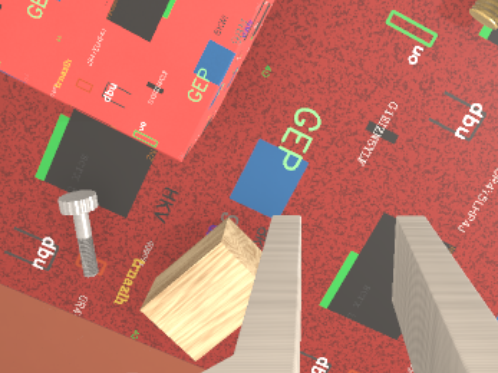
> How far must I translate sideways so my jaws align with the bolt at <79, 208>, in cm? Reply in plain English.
To be in line with the bolt at <79, 208>, the fingertips should slide 13.0 cm left.
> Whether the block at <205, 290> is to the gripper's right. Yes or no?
No.
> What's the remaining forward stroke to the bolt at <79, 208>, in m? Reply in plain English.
For the fingertips to be even with the bolt at <79, 208>, the arm must advance 0.132 m.
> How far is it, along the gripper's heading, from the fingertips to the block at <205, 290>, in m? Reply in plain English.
Looking down the gripper's axis, the fingertips are behind the block at <205, 290> by 0.119 m.
